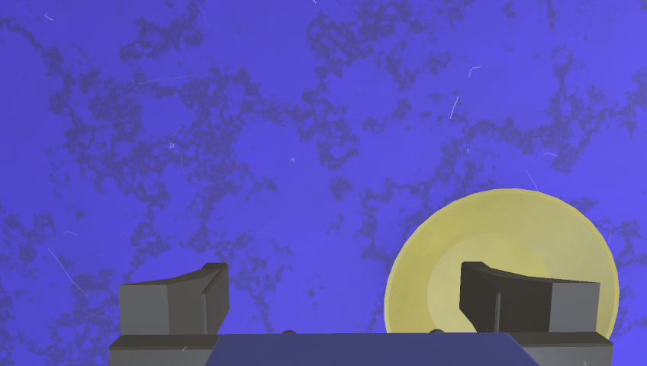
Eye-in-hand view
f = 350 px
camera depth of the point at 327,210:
25 cm
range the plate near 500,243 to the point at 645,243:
11 cm
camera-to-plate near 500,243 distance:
25 cm
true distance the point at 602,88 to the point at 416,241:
16 cm
